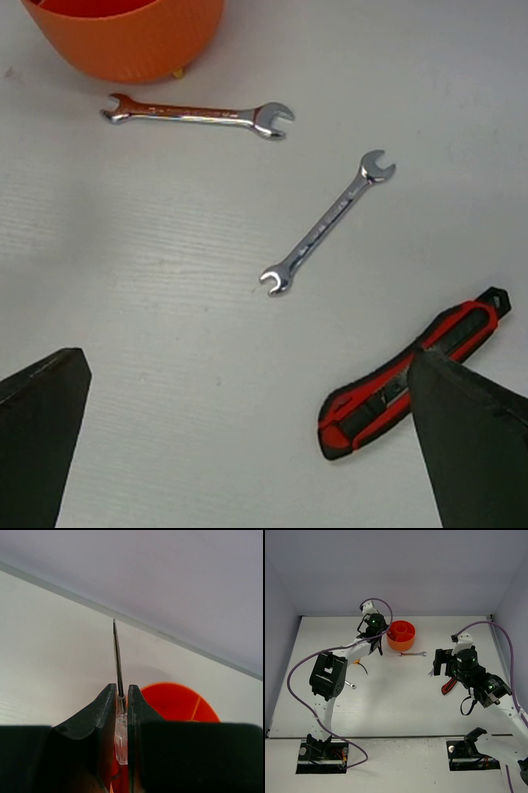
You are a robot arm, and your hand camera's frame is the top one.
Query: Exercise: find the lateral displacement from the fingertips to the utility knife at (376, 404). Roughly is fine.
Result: 83mm right
